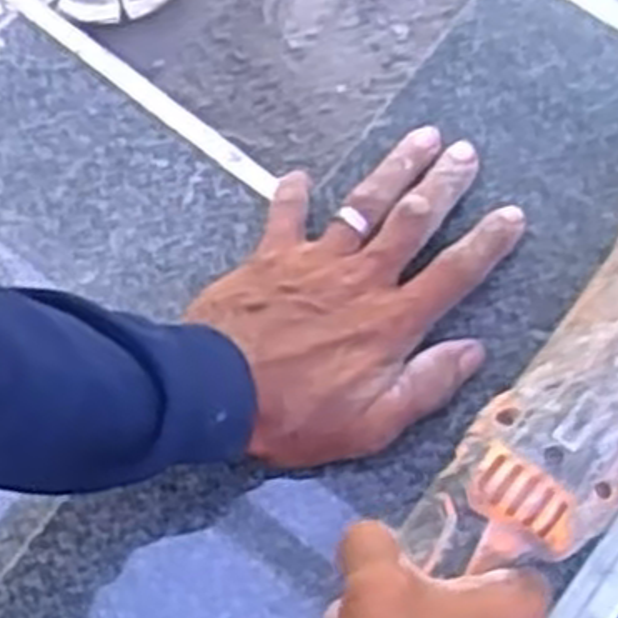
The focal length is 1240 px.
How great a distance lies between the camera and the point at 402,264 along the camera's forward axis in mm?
562

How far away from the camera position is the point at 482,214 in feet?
1.93

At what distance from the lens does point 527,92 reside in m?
0.61

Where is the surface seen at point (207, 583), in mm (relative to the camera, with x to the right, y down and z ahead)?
(-45, 121, 545)

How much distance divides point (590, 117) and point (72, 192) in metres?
0.26

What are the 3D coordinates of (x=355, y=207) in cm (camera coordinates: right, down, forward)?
(2.1, -4.6, 57.4)

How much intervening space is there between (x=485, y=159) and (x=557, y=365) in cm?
14.5

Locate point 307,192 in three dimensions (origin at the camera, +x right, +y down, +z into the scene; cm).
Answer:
(-0.1, -5.4, 59.5)

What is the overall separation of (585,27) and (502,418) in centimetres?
23.1

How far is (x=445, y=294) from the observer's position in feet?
1.82

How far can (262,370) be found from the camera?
53.3 centimetres

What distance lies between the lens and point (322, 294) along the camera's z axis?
0.55 metres

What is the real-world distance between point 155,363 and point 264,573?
0.11 m

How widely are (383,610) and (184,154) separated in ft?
0.94

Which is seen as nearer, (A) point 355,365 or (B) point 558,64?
(A) point 355,365

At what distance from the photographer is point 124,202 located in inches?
24.94

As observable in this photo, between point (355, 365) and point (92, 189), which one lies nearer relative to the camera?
point (355, 365)

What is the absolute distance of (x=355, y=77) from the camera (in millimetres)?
688

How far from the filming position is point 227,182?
63.3 centimetres

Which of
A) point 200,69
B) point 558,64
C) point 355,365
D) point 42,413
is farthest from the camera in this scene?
point 200,69

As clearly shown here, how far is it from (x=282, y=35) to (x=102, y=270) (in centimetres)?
17.4

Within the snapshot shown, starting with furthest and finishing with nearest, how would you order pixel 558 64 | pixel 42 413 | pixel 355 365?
pixel 558 64, pixel 355 365, pixel 42 413
